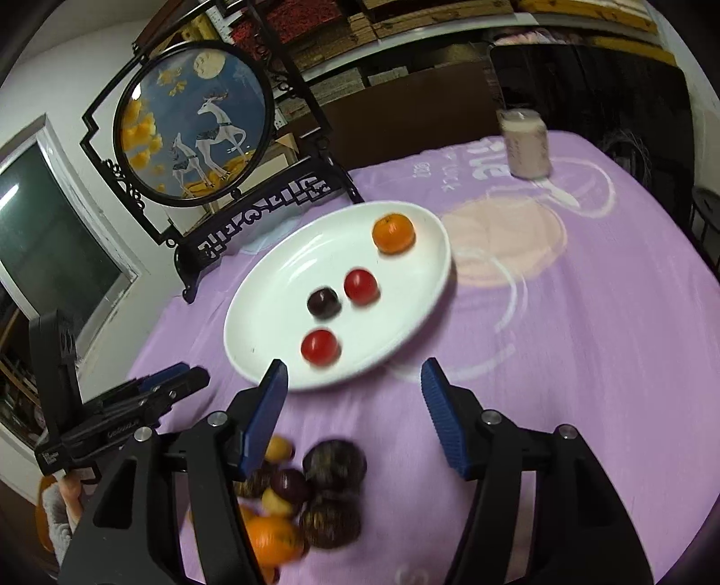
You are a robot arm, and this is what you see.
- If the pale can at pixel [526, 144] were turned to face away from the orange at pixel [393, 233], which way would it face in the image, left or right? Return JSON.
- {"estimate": "right"}
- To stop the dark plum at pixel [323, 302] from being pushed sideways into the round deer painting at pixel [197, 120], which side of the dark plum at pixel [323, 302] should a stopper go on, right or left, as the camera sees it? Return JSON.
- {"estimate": "left"}
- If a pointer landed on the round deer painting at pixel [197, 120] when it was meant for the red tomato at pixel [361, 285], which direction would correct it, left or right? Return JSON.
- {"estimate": "right"}
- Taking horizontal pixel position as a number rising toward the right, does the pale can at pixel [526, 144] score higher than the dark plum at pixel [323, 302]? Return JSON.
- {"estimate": "yes"}
